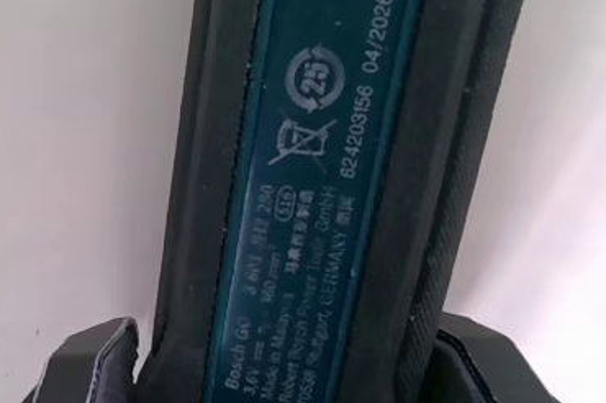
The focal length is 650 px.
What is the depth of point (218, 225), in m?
0.071
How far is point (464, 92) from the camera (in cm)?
6.5
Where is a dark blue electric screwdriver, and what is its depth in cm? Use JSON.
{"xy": [356, 23], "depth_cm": 6.2}
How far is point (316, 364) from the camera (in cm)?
7.2
